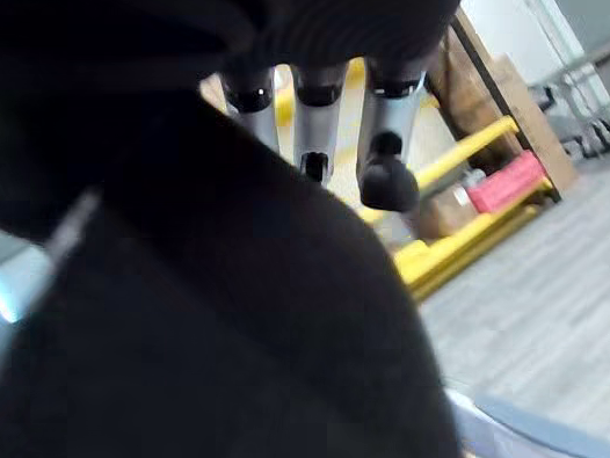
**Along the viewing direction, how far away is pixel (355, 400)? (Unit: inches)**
2.7 in

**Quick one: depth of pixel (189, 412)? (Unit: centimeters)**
6.1 cm

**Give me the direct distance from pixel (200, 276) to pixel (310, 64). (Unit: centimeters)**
6.1 cm

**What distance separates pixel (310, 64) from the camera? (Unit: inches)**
3.7 in

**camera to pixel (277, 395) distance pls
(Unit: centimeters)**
6.6 cm

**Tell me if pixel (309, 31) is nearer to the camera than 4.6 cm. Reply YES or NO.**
NO

